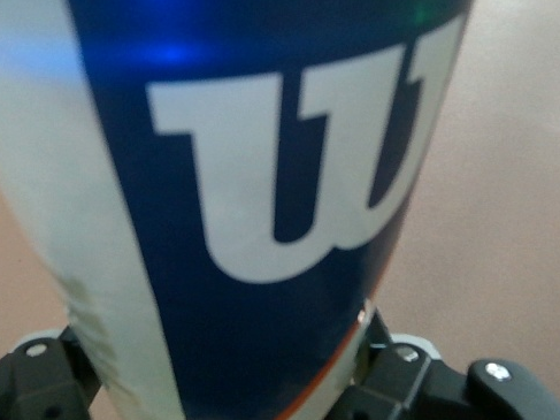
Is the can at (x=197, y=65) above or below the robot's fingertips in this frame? above
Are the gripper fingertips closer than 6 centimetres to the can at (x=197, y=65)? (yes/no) no
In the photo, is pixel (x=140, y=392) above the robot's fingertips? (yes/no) no
